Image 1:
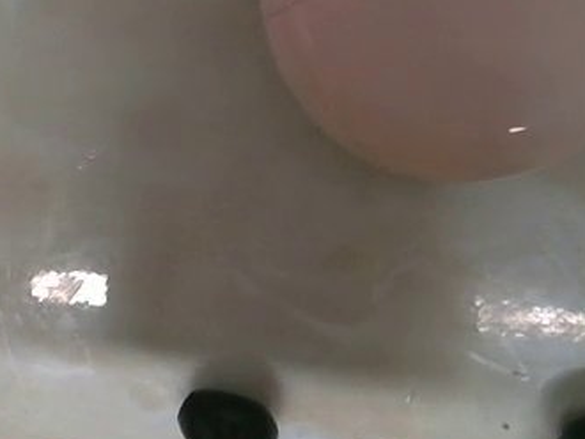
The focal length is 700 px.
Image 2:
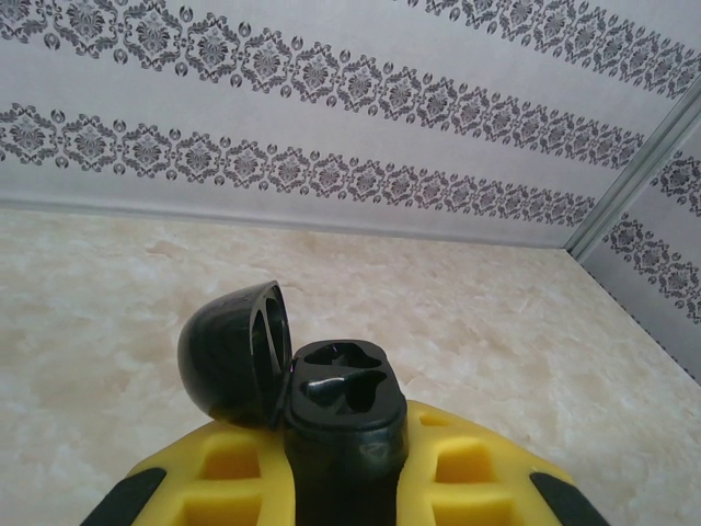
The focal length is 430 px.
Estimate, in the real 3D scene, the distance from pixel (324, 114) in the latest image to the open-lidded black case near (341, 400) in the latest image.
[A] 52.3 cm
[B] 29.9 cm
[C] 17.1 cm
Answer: [A] 52.3 cm
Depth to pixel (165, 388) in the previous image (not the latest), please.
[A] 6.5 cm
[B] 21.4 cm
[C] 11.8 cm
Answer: [C] 11.8 cm
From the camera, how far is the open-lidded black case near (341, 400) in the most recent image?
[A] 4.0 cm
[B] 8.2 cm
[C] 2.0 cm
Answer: [B] 8.2 cm
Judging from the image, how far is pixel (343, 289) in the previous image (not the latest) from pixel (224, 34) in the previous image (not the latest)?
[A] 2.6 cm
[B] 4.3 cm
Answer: [B] 4.3 cm
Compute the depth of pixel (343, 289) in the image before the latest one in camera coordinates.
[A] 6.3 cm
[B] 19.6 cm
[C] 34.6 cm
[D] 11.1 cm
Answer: [D] 11.1 cm
